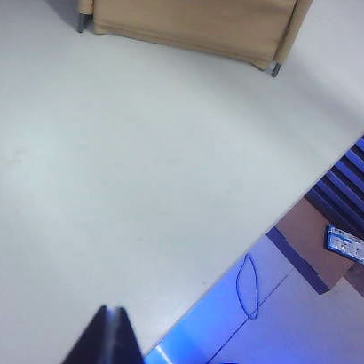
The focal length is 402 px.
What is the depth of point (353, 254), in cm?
123.4
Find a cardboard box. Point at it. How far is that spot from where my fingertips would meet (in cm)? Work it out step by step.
Where the fingertips would meet: pixel (111, 313), depth ≈ 9.5 cm
Cardboard box: pixel (321, 245), depth ≈ 125.2 cm
Forward = object depth - fingertip depth = 125.2 - 9.5 = 115.7 cm
Right of the fingertips ≈ 53.6 cm
Down from the fingertips ≈ 25.1 cm
Total distance = √(forward² + right² + down²) = √(115.7² + 53.6² + 25.1²) = 130.0 cm
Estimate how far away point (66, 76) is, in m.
0.326
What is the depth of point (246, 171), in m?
0.318
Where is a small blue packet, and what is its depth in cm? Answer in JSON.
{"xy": [346, 245], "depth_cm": 124.5}
